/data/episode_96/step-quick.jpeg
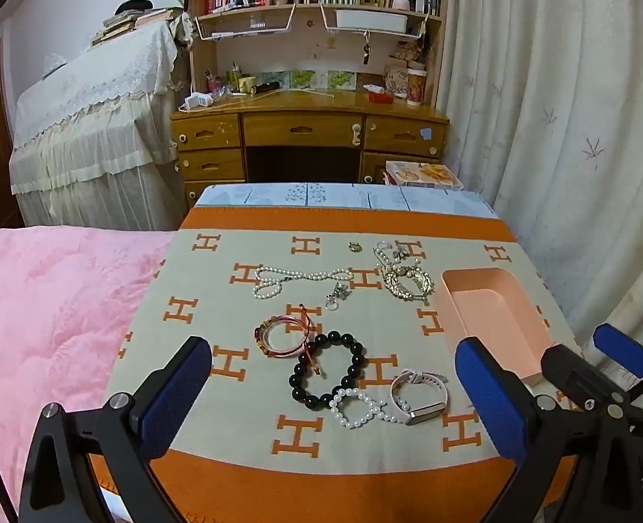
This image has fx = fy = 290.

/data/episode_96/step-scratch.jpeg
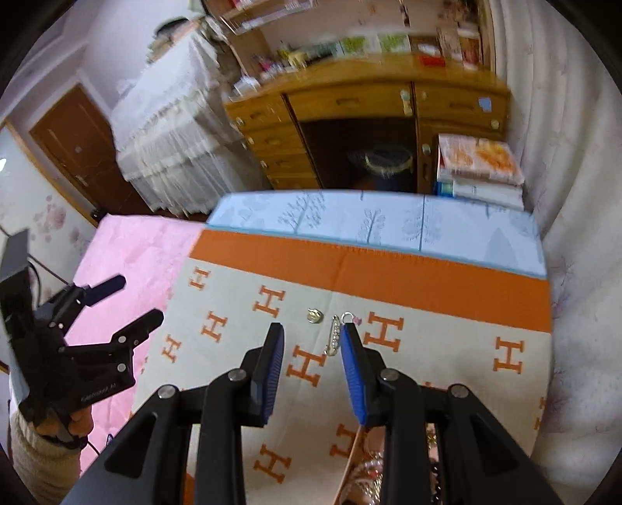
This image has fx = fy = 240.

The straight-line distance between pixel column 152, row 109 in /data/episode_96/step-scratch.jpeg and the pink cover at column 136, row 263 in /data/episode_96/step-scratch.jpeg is 104.9 centimetres.
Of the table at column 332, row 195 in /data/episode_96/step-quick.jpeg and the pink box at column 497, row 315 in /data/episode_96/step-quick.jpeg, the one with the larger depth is the table.
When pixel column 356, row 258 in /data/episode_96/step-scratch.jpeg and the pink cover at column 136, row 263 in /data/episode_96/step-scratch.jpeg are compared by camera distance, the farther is the pink cover at column 136, row 263 in /data/episode_96/step-scratch.jpeg.
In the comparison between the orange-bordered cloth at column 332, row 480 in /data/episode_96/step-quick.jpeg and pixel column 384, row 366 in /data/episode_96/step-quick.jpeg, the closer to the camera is the orange-bordered cloth at column 332, row 480 in /data/episode_96/step-quick.jpeg.
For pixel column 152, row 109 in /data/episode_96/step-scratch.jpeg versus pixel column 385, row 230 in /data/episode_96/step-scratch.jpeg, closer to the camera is pixel column 385, row 230 in /data/episode_96/step-scratch.jpeg.
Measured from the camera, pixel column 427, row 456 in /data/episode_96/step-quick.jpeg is 22.7 centimetres away.
